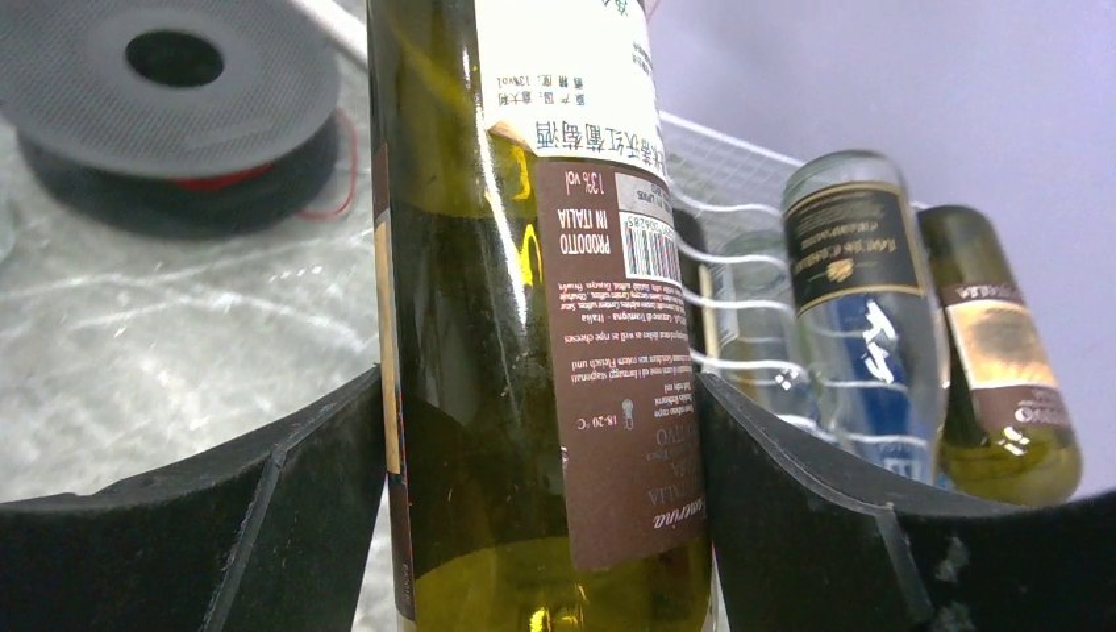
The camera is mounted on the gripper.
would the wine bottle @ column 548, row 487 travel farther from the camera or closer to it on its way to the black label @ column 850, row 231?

farther

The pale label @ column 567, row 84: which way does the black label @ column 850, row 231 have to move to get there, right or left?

left

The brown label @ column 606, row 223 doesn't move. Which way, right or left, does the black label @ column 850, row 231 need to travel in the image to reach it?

left

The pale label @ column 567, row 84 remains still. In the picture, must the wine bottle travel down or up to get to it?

up

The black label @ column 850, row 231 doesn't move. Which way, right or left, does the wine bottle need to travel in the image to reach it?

right

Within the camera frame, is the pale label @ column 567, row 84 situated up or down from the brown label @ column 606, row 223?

up

